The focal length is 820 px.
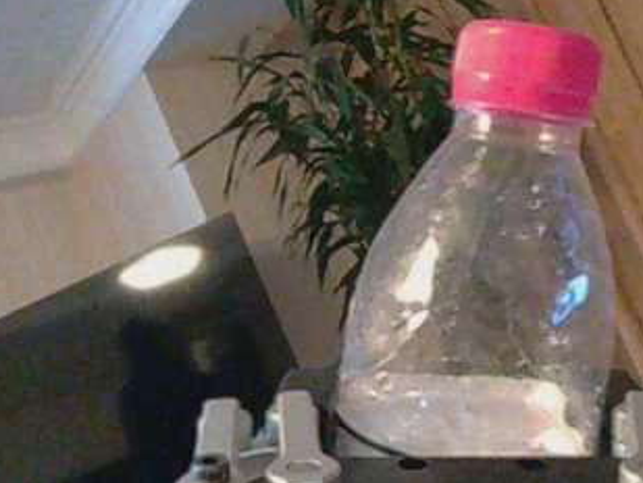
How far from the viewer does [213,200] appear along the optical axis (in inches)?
110.75

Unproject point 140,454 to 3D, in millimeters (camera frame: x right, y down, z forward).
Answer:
(-504, 601, 2401)

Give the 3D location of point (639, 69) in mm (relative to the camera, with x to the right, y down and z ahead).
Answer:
(921, -497, 2247)

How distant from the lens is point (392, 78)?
2205 mm

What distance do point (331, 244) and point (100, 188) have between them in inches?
53.93

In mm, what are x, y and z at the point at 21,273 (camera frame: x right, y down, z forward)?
(-1176, 123, 3377)

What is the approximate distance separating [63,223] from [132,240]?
432 millimetres

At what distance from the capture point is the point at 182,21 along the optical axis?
2628 millimetres

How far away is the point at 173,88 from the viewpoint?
2.884 metres

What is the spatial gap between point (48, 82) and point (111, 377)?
1352 millimetres

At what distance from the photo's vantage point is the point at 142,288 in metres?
2.488

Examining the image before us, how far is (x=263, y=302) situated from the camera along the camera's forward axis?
2489 millimetres

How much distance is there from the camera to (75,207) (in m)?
3.525

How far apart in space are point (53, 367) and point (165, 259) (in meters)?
0.433

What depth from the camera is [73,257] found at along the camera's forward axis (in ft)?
11.416

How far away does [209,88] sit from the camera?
2.960m
